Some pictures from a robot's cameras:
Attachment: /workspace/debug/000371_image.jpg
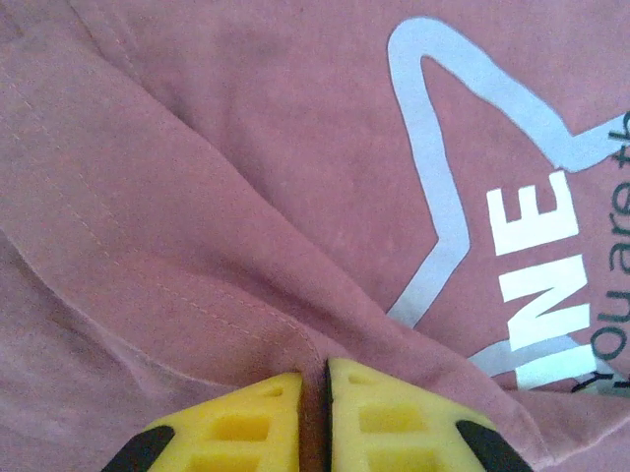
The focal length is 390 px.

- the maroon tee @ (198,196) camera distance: 11.0 cm
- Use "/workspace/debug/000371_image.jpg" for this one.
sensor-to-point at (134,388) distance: 11.3 cm
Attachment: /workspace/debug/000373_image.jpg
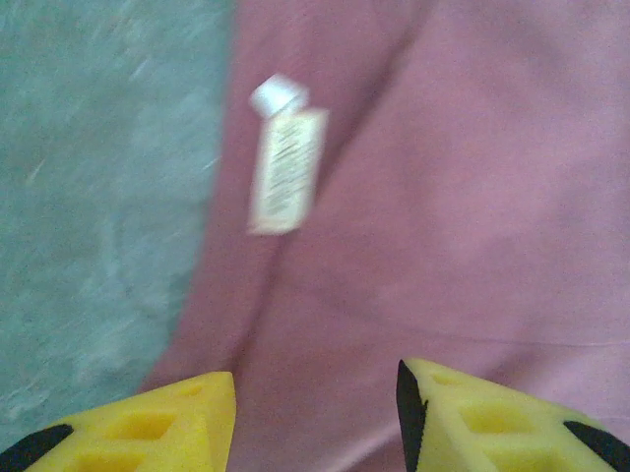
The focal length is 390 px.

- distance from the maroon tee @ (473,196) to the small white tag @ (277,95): 7.9 cm
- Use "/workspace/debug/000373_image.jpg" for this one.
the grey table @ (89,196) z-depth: 12.1 cm
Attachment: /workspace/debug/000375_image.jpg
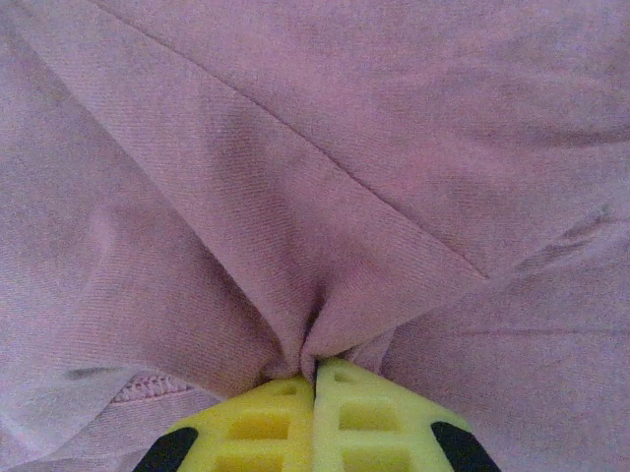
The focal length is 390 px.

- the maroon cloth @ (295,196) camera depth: 8.4 cm
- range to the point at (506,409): 9.3 cm
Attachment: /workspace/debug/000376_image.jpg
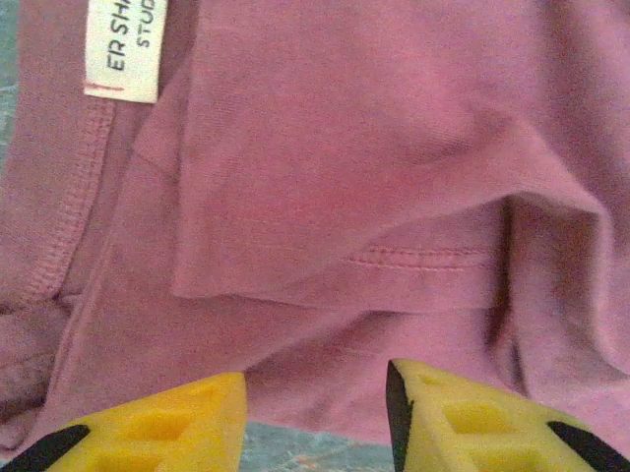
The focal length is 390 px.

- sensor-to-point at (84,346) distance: 10.6 cm
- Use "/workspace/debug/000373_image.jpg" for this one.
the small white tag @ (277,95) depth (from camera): 12.8 cm
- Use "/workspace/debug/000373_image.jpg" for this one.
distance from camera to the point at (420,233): 13.9 cm
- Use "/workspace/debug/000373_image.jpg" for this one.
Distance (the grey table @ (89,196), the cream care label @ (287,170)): 6.3 cm
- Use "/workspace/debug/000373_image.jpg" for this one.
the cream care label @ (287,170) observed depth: 13.0 cm
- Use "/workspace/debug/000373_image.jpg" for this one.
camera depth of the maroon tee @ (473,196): 14.2 cm
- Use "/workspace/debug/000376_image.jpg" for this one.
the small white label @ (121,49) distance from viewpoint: 9.2 cm
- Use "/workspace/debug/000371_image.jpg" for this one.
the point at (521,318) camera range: 13.9 cm
